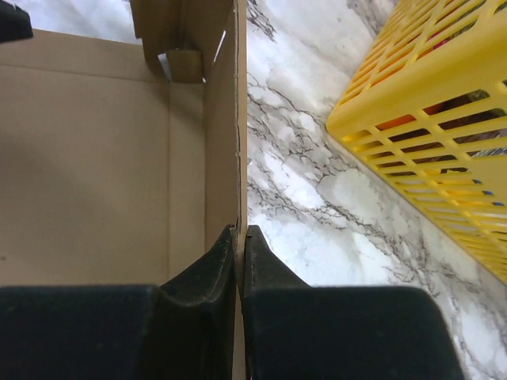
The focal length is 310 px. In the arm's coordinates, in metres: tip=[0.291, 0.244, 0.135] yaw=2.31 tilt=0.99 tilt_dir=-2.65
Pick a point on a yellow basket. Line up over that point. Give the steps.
Yellow basket: at (420, 112)
Spot straight below the gripper: (200, 225)
Error right in the image ~ 0.116 m
Error up in the image ~ 0.071 m
Image right, in the arm's axes = (cos(yaw), sin(yaw)) = (cos(2.31), sin(2.31)) = (-0.674, 0.739)
Image up, in the arm's axes = (-sin(yaw), cos(yaw)) = (-0.739, -0.674)
Move = error right * image right + error up * image up = 0.116 * (-0.674, 0.739) + 0.071 * (-0.739, -0.674) = (-0.131, 0.038) m
Target = tip + move = (0.291, 0.244) + (-0.131, 0.038) = (0.160, 0.282) m
Length of the move = sqrt((-0.131)**2 + 0.038**2) = 0.136 m
Lined up before the move (within 0.02 m)? 0.136 >= 0.02, so no
